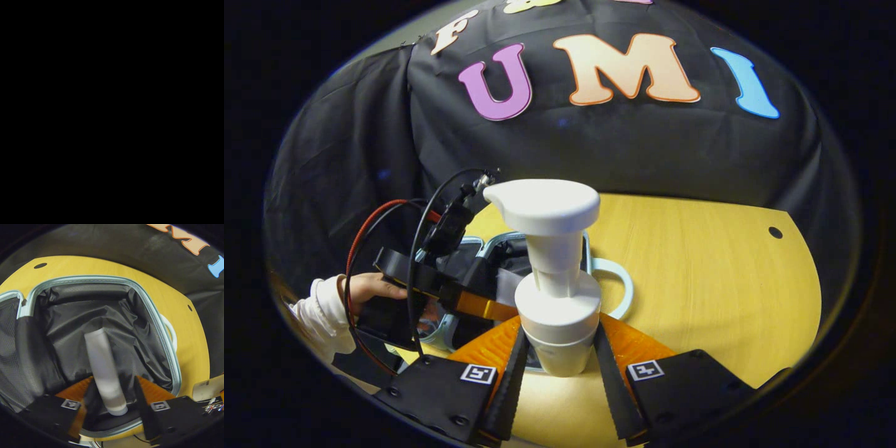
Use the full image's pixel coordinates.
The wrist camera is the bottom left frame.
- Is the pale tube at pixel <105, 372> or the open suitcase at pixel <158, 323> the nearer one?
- Going with the pale tube.
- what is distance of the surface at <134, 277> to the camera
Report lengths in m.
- Close to 0.343 meters.
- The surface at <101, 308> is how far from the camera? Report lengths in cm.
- About 20.8 centimeters.
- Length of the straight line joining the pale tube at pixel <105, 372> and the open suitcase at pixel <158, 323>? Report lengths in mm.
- I'd say 142 millimeters.
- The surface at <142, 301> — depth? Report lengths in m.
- 0.200 meters or so.
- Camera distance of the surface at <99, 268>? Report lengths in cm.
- The camera is 29.3 centimeters from the surface at <99, 268>.
